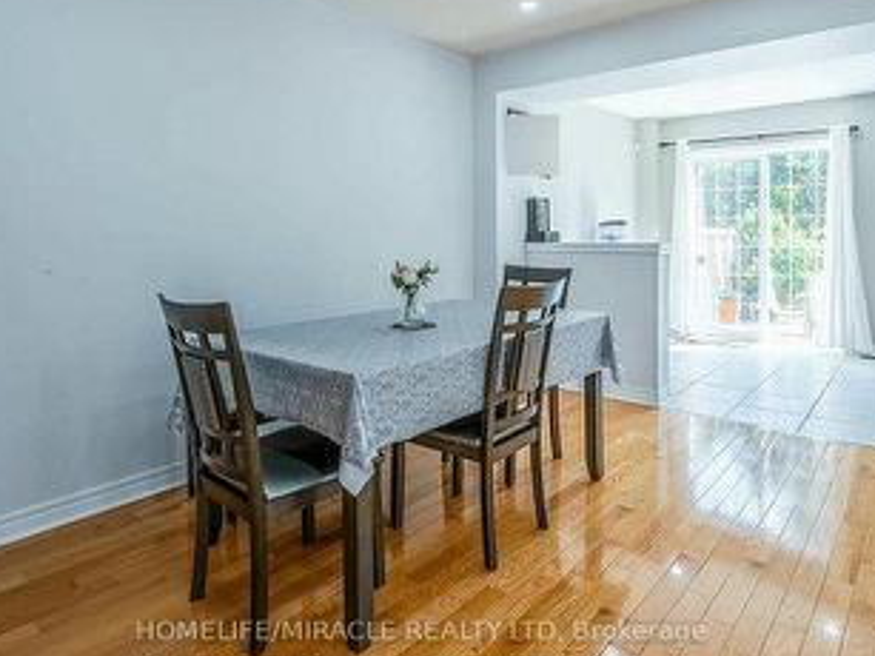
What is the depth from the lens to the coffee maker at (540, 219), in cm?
484.8
